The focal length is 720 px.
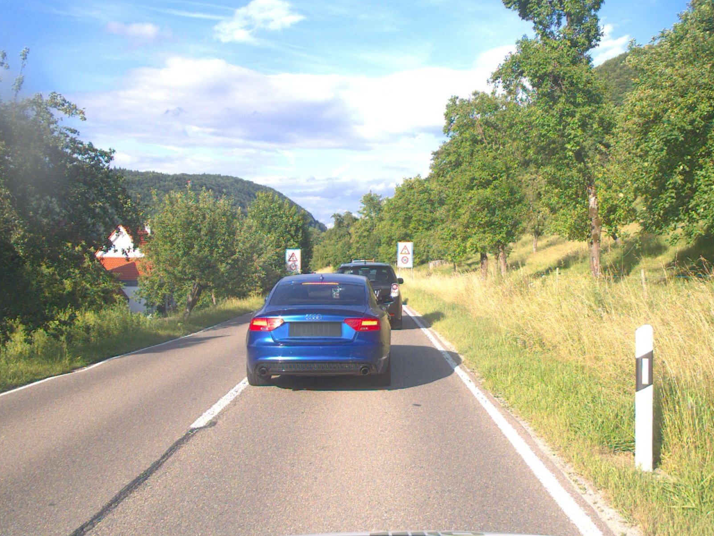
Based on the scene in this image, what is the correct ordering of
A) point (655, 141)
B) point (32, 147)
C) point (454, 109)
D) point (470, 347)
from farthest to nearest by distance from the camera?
point (454, 109), point (32, 147), point (655, 141), point (470, 347)

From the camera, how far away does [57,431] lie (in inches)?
269

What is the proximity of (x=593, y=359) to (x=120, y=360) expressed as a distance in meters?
8.00

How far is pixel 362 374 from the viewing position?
27.9 feet

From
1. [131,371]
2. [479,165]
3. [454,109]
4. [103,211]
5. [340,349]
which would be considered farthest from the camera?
[454,109]

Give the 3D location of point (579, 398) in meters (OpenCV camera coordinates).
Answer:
(2.27, 1.27, 7.27)

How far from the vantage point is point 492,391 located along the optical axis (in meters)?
8.96

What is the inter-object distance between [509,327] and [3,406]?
26.2ft

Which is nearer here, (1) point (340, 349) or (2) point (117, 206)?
(1) point (340, 349)

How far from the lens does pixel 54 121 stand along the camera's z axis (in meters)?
17.9

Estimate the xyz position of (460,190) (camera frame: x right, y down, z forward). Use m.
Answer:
(4.78, -3.41, 33.17)

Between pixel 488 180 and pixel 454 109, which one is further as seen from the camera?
pixel 454 109

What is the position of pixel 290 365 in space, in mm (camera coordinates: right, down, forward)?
(-764, 1070, 8354)

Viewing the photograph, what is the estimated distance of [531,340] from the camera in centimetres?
1195

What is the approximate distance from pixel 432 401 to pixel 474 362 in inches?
144

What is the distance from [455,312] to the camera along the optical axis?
20.9 meters

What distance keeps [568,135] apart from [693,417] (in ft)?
45.6

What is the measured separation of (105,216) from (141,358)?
6547mm

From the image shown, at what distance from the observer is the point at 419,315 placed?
76.2ft

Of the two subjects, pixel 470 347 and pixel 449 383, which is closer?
pixel 449 383

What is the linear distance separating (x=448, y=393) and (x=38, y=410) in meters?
4.62

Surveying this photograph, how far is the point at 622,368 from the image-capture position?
25.8 ft

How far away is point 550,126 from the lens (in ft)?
59.8
